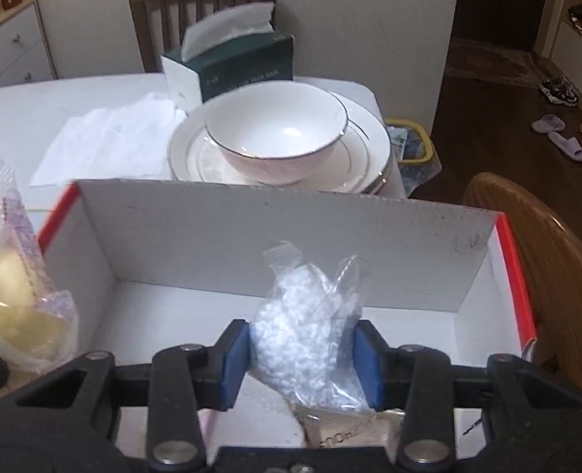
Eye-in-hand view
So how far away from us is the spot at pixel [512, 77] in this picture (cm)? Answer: About 224 centimeters from the camera.
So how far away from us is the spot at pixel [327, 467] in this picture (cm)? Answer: About 5 centimeters from the camera.
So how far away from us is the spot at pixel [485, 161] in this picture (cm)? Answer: About 167 centimeters from the camera.
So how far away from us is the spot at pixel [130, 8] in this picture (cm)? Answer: About 106 centimeters from the camera.
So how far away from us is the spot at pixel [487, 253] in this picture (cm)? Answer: About 25 centimeters from the camera.
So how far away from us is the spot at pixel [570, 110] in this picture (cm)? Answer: About 201 centimeters from the camera.
